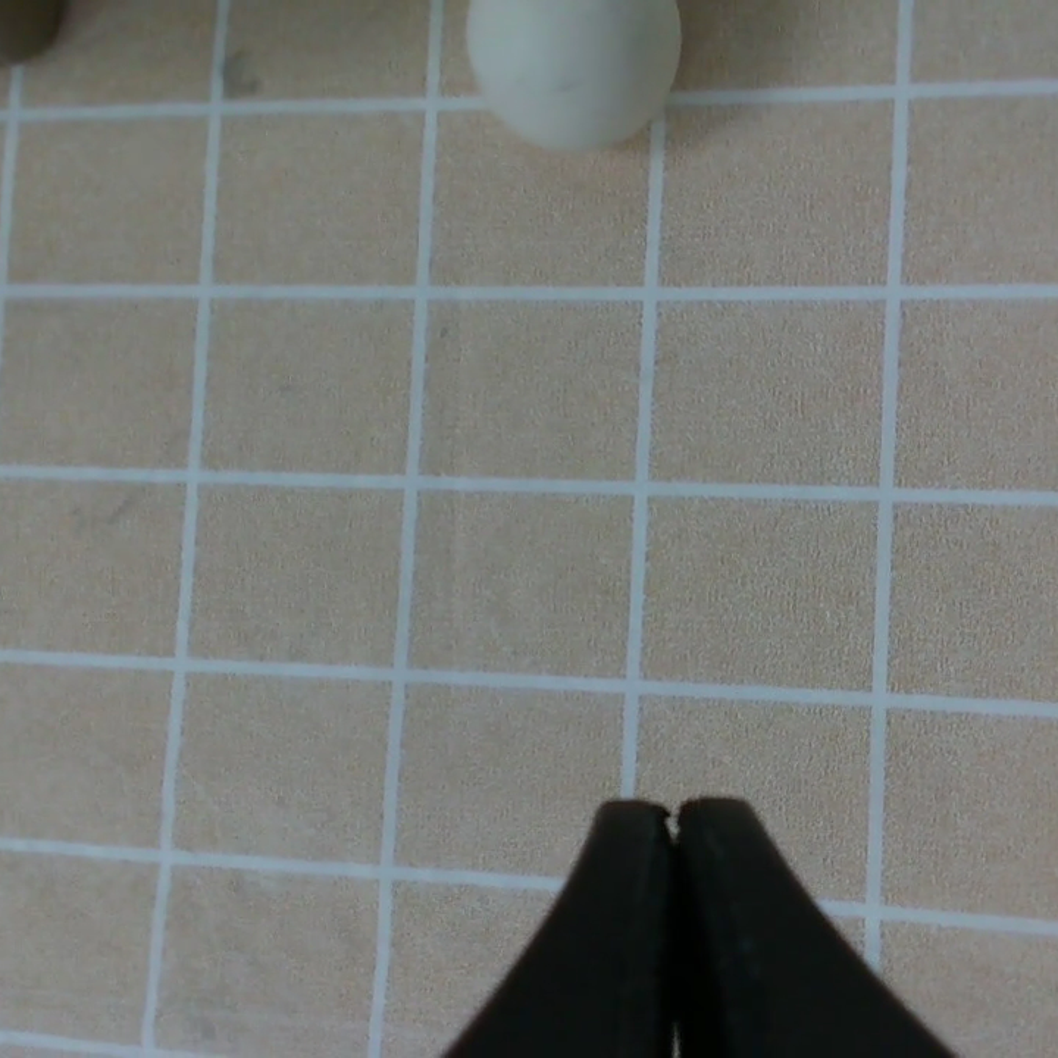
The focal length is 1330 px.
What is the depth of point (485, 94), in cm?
24.9
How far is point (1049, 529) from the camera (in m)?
0.252
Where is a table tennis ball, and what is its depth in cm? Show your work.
Pixel: (570, 56)
Edge pixels: (475, 74), (675, 74)
Apparent size = 675 − 475 = 200 px
Real size ≈ 3.7 cm
Distance from the camera = focal length × real size ÷ apparent size = 1330 × 3.7 ÷ 200 = 24.6 cm
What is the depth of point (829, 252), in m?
0.262
